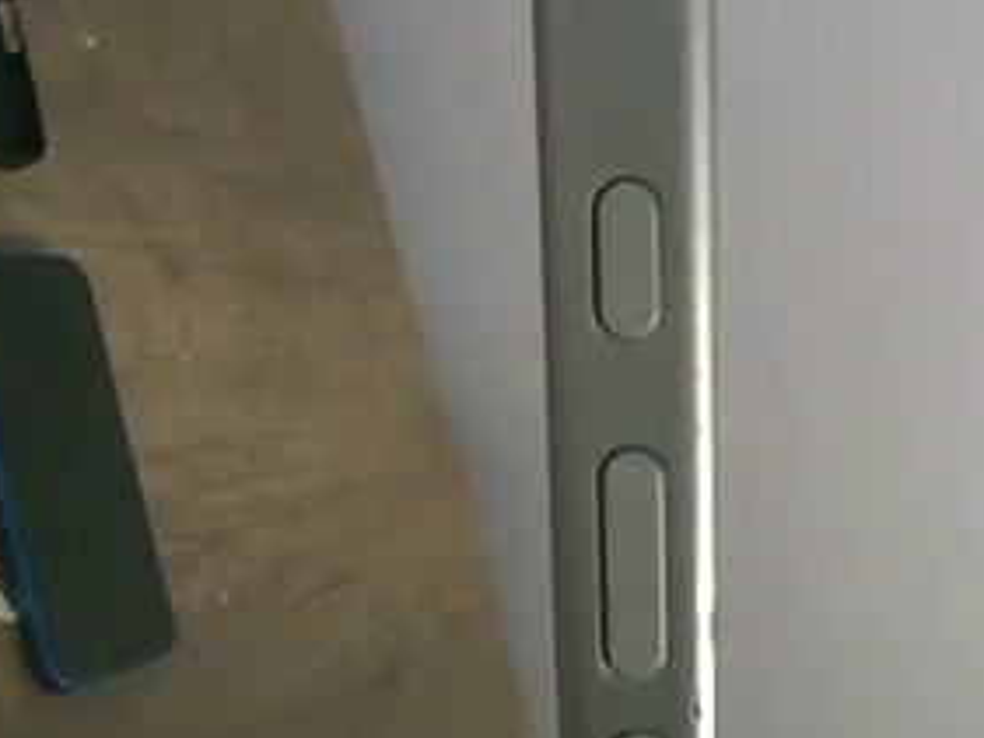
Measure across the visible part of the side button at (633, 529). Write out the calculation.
Actual size ≈ 1.3 cm
Edge pixels: (633, 449), (633, 676)
Size in the image = 676 − 449 = 227 px
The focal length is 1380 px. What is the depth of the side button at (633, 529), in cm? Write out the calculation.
Depth = focal length × actual size ÷ size in the image = 1380 × 1.3 ÷ 227 = 7.9 cm
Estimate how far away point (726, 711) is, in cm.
86.7
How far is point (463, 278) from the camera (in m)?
0.86
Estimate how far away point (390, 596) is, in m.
0.69
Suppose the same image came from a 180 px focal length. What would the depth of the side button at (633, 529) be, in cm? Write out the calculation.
Depth = focal length × actual size ÷ size in the image = 180 × 1.3 ÷ 227 = 1.0 cm
